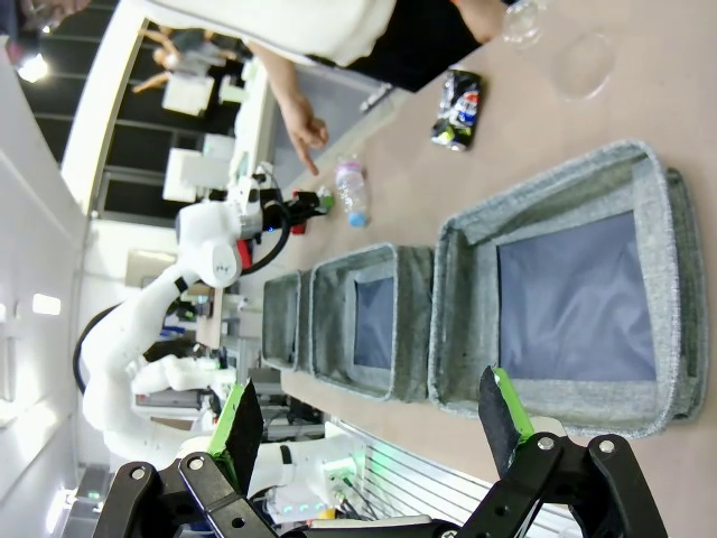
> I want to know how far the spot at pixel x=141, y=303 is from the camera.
70.2 centimeters.
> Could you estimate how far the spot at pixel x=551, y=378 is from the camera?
38.3 centimeters.
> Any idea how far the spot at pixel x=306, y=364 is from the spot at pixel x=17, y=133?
315.1 centimeters.
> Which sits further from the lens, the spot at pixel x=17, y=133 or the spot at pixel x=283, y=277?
The spot at pixel x=17, y=133.
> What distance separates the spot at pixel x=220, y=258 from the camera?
77.8 centimeters.
